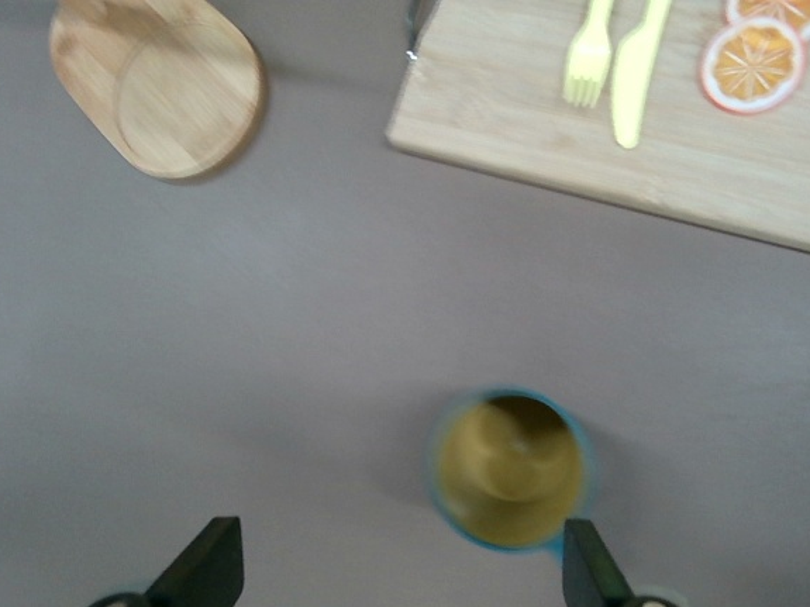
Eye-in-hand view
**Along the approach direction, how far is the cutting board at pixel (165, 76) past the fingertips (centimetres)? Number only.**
29.5

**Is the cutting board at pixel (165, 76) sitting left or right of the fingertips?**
left

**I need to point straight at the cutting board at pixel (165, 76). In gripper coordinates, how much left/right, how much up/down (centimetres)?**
left by 20.9, up by 25.3

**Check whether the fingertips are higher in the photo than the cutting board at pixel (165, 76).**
no

